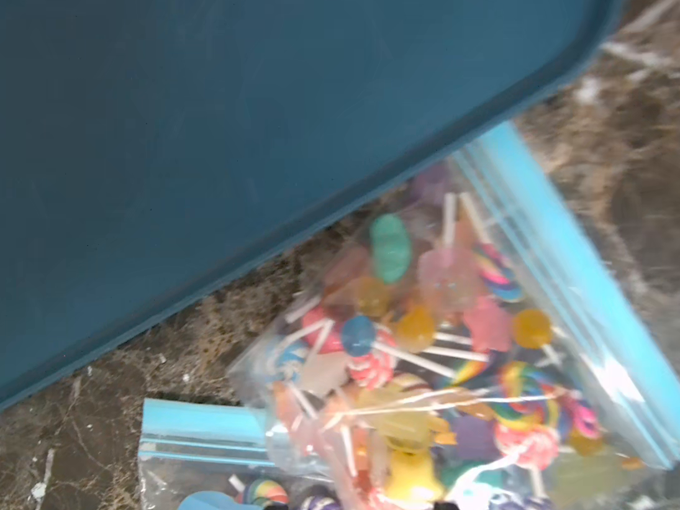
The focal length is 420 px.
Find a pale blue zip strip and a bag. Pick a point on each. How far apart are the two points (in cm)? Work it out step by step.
Pale blue zip strip: at (581, 278), depth: about 16.9 cm
Bag: at (465, 374), depth: about 16.0 cm
Difference in the image plane: about 6.0 cm
Depth difference = 16.9 - 16.0 = 0.9 cm
Total distance = sqrt(difference in the image plane^2 + depth difference^2) = sqrt(6.0^2 + 0.9^2) = 6.1 cm
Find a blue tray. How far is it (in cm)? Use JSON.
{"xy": [76, 112], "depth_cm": 16.6}
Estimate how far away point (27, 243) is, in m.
0.18
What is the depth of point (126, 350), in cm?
19.0
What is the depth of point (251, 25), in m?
0.15
